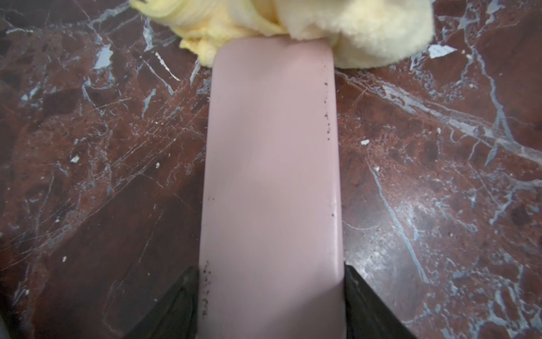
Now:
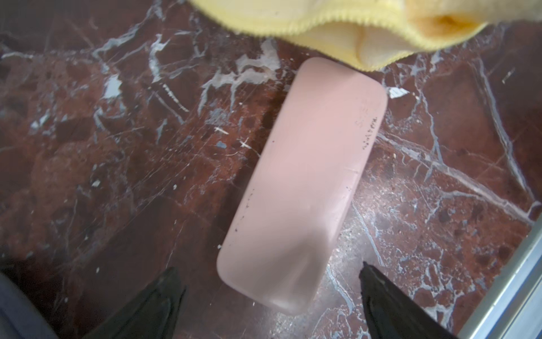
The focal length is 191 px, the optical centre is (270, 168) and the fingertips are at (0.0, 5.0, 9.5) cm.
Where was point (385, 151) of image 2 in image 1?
[425, 124]
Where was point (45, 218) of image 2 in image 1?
[20, 196]
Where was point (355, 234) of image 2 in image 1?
[385, 235]
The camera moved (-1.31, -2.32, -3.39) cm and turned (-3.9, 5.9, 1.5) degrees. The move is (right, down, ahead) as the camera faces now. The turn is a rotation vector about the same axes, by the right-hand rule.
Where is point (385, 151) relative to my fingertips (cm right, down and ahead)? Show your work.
Same point in image 1: (425, 124)
Lens distortion: small
Corrected for the turn = (425, 124) rotated by (3.9, -5.9, -1.5) degrees = (396, 110)
Parallax in y = 110 - 151 = -41 px
Pixels from centre = 110 - 168 = -58 px
Depth = (focal length × move down - pixels from centre × move ahead) / parallax = (191 × (-2.32) - (-58) × (-3.39)) / (-41) = (-443.12 - 196.62) / (-41) = -639.74 / (-41) = 15.6 cm
Right of the camera = (x - centre x) × depth / focal length = (385 - 270) × 15.6 / 191 = 9.4 cm
Down from the camera = (y - centre y) × depth / focal length = (151 - 168) × 15.6 / 191 = -1.4 cm
From the fingertips = (right, down, depth) - fingertips = (9.4, -1.4, 15.6) - (0.0, 5.0, 9.5) = (9.4, -6.4, 6.1) cm
Between the fingers? no
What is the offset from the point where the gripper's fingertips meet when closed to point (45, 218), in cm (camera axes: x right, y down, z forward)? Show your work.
Same point in image 1: (20, 196)
Lens distortion: small
Corrected for the turn = (20, 196) rotated by (3.9, -5.9, -1.5) degrees = (-38, 194)
Parallax in x = -38 - 45 = -83 px
Pixels from centre = -38 - 270 = -308 px
Depth = (focal length × move right - pixels from centre × move ahead) / parallax = (191 × (-1.31) - (-308) × (-3.39)) / (-83) = (-250.21 - 1044.12) / (-83) = -1294.33 / (-83) = 15.6 cm
Right of the camera ≈ -18.4 cm
Down from the camera ≈ 3.8 cm
From the fingertips = (right, down, depth) - fingertips = (-18.4, 3.8, 15.6) - (0.0, 5.0, 9.5) = (-18.4, -1.2, 6.1) cm
Between the fingers? no
